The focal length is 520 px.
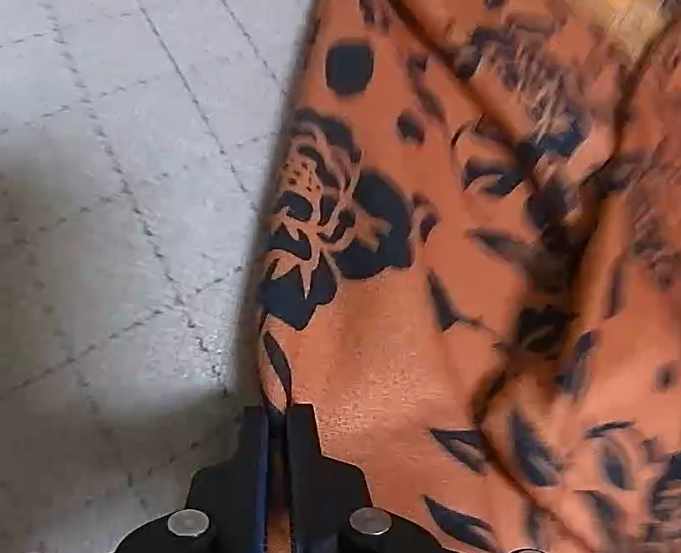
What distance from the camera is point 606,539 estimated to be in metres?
0.166

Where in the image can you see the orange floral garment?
(521, 262)

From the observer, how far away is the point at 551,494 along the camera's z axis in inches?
6.36

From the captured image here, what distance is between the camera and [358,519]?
3.09 inches

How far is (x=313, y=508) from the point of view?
86 mm

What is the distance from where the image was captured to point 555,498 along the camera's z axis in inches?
6.37
